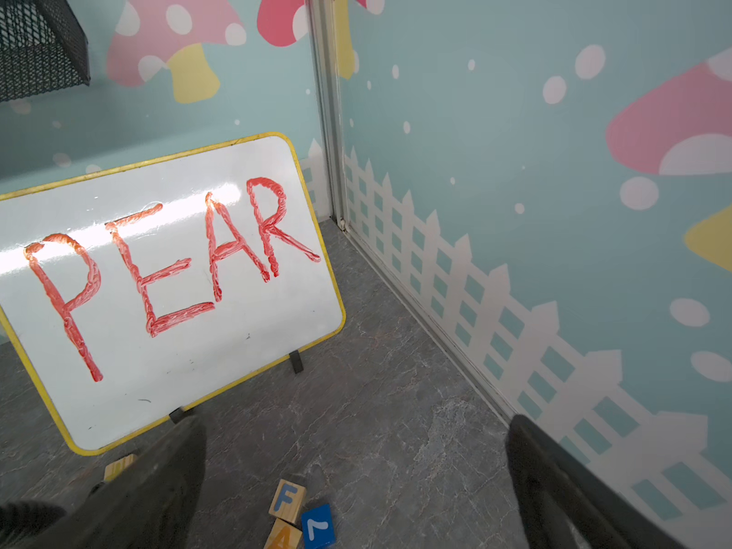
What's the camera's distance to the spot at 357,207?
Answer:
Around 67.9 centimeters.
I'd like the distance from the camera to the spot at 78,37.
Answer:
Around 32.7 centimeters.
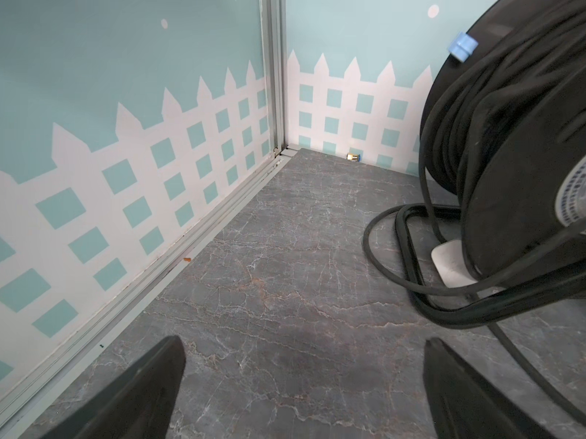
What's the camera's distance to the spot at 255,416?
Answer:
Around 19.4 centimeters.
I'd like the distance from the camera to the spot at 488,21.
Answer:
Around 19.1 centimeters.
